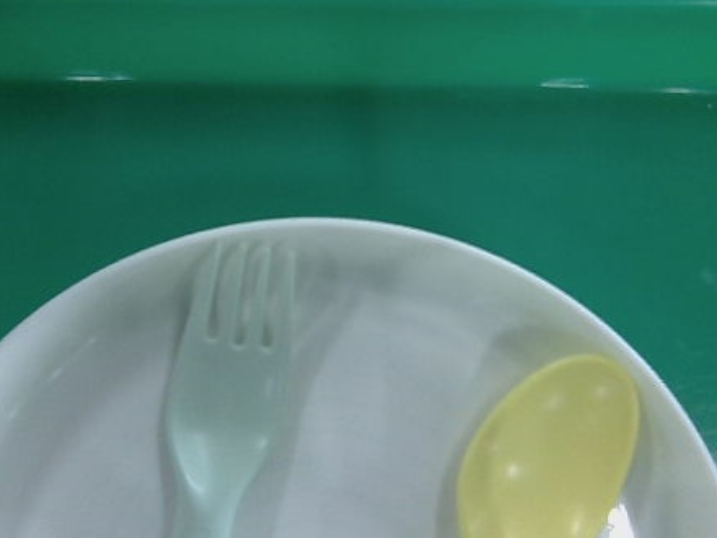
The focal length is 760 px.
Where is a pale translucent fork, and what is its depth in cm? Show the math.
Location: (230, 377)
Edges: (164, 438), (269, 447)
Apparent size = √((269 − 164)² + (447 − 438)²) = 105 px
Actual size ≈ 2.4 cm
Distance = focal length × actual size ÷ apparent size = 760 × 2.4 ÷ 105 = 17.4 cm
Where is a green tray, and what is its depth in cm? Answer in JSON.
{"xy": [624, 116], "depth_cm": 17.7}
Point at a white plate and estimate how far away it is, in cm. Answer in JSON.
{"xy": [31, 517], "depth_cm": 17.2}
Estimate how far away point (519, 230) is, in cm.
17.8
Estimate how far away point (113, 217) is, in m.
0.176
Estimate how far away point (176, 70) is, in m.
0.170
